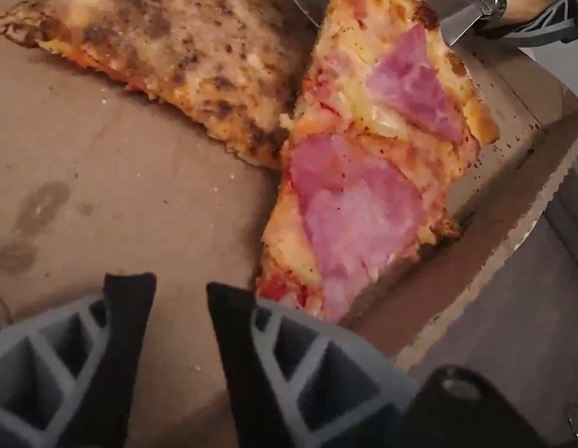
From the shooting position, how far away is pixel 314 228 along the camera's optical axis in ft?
0.59

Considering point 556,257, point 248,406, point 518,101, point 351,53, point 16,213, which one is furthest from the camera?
point 556,257

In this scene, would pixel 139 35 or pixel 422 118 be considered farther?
pixel 422 118

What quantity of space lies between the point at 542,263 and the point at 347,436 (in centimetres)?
217.7

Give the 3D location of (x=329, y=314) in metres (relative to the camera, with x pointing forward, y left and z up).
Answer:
(0.176, -0.014, -0.031)

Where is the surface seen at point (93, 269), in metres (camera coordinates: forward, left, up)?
(0.138, 0.055, -0.015)

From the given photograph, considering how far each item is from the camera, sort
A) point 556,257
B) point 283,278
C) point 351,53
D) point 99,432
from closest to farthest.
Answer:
point 99,432
point 283,278
point 351,53
point 556,257

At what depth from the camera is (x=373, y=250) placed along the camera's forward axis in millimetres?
193

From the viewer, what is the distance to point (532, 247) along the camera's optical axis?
204.2cm

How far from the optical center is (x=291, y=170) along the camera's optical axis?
0.18 meters

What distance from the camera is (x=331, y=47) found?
0.20m

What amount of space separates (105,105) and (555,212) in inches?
98.01

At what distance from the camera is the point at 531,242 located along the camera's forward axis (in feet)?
6.73

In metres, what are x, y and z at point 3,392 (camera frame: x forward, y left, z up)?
(0.080, 0.049, -0.031)

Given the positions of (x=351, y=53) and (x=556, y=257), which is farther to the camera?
(x=556, y=257)

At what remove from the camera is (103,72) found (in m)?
0.17

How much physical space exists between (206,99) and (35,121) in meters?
0.06

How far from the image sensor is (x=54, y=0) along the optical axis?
0.506 ft

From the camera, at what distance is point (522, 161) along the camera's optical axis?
332 millimetres

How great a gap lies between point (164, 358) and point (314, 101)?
0.11 m

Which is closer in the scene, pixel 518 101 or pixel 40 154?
pixel 40 154

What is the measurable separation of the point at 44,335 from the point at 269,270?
0.294 ft

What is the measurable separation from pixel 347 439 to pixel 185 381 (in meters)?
0.07
